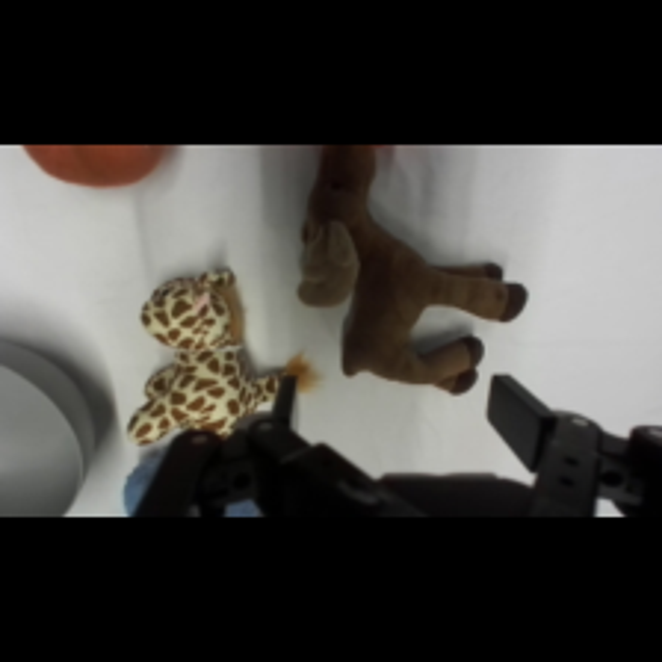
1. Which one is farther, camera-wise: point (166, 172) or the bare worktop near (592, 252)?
the bare worktop near (592, 252)
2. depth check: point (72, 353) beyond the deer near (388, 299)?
yep
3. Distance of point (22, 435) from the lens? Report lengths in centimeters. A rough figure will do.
31 cm
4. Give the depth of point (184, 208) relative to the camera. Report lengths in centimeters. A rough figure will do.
27 cm
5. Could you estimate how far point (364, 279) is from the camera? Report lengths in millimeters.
257 mm
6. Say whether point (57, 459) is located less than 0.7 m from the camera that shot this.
yep
